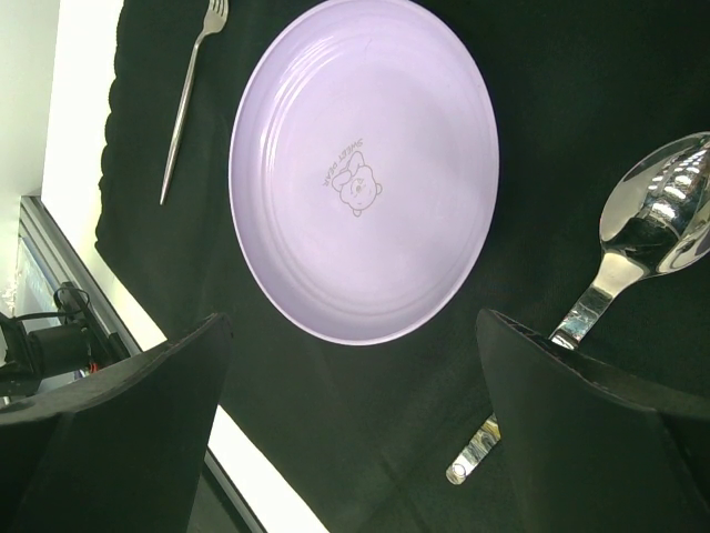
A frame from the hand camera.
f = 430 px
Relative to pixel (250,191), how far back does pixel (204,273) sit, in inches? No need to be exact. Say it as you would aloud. Three inches
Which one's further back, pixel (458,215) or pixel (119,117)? Pixel (119,117)
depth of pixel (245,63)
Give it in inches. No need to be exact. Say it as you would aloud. Fourteen inches
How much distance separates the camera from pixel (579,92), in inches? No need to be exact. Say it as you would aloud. Eight inches
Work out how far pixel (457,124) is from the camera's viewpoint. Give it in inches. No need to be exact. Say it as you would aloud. Nine inches
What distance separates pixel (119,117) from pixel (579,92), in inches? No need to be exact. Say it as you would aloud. Nineteen inches
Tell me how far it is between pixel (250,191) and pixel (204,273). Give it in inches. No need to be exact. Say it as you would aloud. Five inches
